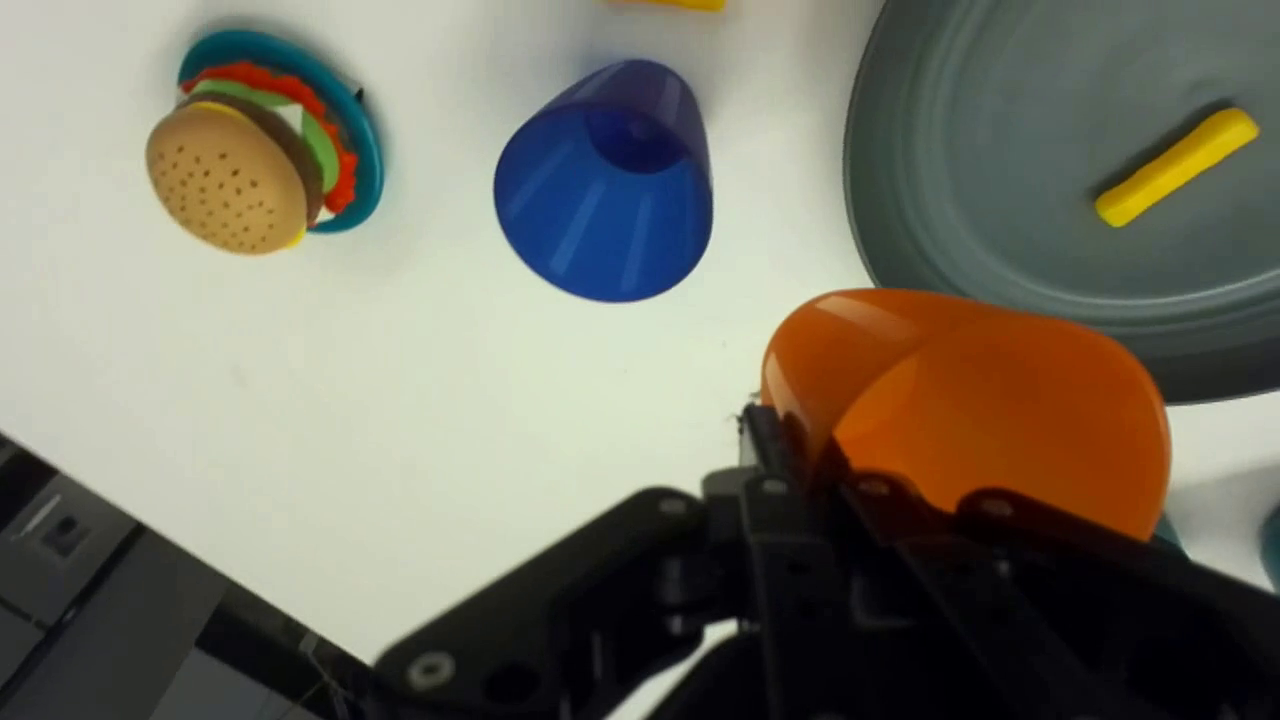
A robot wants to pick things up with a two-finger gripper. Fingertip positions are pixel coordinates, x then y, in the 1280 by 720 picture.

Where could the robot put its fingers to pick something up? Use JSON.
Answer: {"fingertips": [[507, 120], [725, 226]]}

